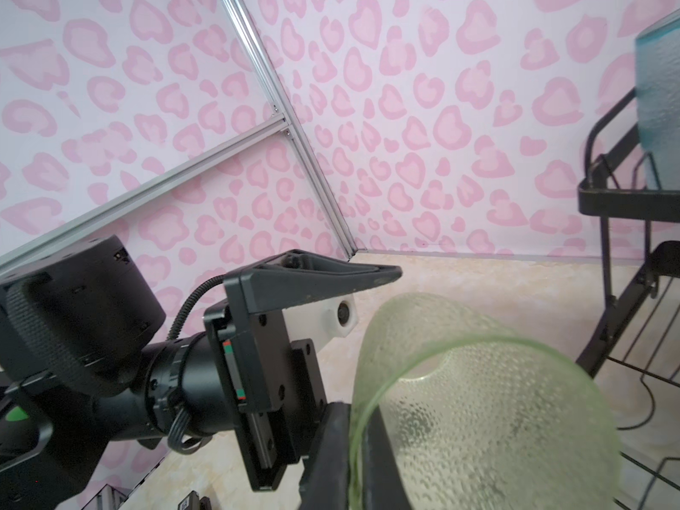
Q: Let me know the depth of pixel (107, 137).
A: roughly 553 mm
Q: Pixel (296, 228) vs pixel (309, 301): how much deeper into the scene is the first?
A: roughly 661 mm
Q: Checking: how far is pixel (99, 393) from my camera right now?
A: roughly 161 mm
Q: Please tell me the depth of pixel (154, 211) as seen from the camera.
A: roughly 603 mm
